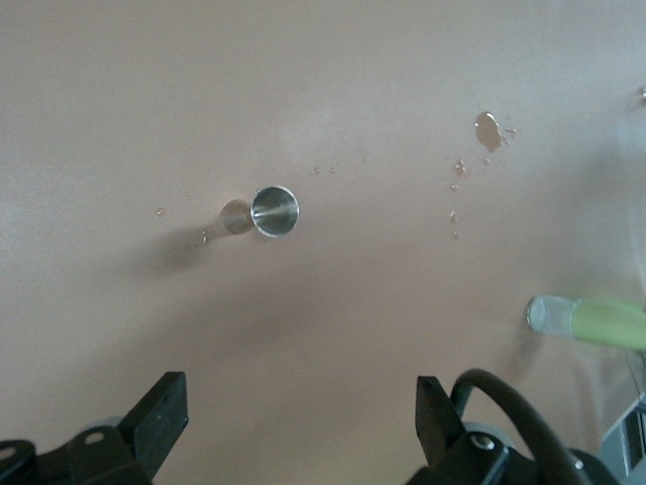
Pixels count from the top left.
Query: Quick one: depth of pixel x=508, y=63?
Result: 71.0 cm
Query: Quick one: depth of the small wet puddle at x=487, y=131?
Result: 68.6 cm
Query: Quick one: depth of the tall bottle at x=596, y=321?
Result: 64.9 cm
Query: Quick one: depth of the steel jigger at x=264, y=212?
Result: 37.8 cm
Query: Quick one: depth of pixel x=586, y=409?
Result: 87.6 cm
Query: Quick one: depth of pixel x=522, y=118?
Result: 73.5 cm
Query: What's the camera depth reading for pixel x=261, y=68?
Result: 47.8 cm
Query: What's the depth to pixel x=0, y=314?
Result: 35.9 cm
